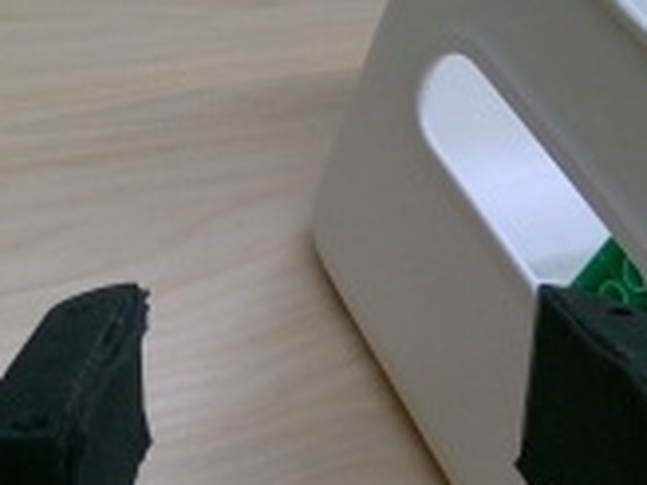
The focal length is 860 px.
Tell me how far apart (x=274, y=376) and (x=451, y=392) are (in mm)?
59

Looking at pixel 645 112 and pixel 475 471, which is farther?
pixel 475 471

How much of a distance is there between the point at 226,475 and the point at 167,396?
0.098 feet

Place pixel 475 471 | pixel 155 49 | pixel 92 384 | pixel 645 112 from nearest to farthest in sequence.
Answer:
1. pixel 92 384
2. pixel 645 112
3. pixel 475 471
4. pixel 155 49

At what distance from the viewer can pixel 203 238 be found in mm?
295

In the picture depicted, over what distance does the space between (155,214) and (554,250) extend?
0.504 feet

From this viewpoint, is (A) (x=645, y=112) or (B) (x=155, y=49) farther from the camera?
(B) (x=155, y=49)

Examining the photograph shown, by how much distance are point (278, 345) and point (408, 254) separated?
59 mm

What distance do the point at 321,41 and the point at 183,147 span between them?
4.05 inches

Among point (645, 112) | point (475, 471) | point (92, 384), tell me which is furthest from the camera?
point (475, 471)

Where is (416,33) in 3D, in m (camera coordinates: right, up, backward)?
(0.023, 0.052, -0.223)

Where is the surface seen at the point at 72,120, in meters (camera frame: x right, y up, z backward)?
(-0.092, 0.044, -0.312)

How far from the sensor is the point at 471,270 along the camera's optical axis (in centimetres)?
21.8

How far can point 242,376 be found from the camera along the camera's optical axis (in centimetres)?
26.3

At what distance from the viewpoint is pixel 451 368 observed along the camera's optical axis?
23.5 centimetres

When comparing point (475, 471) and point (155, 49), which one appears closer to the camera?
point (475, 471)

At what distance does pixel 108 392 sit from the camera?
82mm

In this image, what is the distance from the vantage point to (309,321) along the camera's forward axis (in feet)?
0.935

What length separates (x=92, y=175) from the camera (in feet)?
0.979

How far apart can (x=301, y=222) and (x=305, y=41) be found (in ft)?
0.362

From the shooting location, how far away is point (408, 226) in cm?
23.8

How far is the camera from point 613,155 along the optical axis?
0.174 m

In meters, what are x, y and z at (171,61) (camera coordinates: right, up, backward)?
(-0.062, 0.073, -0.351)
